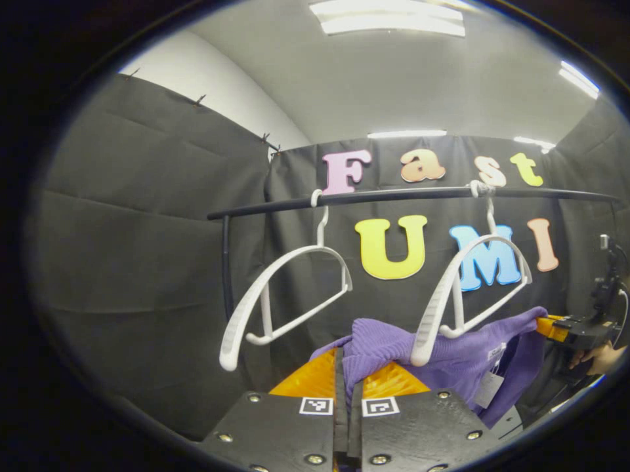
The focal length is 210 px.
camera-to-spot at pixel x=383, y=92 distance ... 66.3 inches
straight-line distance the spot at pixel x=293, y=269 to the spot at pixel x=358, y=128 ... 94.4 inches
farther one between the spot at pixel x=293, y=269 and the spot at pixel x=182, y=292 ... the spot at pixel x=293, y=269
line length the spot at pixel x=383, y=92 to the spot at pixel x=220, y=105 ... 65.4 inches
depth reading for the spot at pixel x=220, y=105 ... 46.6 inches
est. distance the spot at pixel x=512, y=194 to the spot at pixel x=182, y=292 ... 41.9 inches
range to the spot at pixel x=319, y=86 ... 67.5 inches
